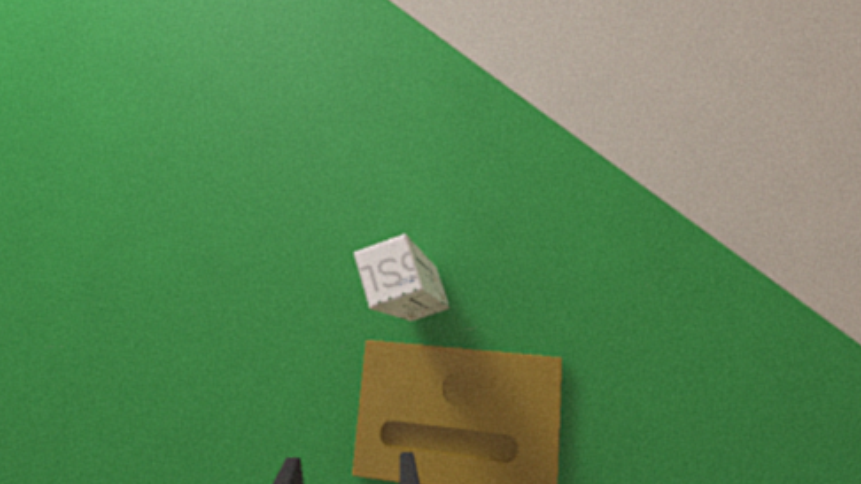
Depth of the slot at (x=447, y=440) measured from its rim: 6 mm
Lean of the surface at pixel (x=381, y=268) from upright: 90 degrees
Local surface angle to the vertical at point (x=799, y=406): 90 degrees
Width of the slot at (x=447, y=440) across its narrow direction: 13 mm
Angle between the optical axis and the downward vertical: 15 degrees
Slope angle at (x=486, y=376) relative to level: 0 degrees
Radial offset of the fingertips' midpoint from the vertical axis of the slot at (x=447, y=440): 19 mm
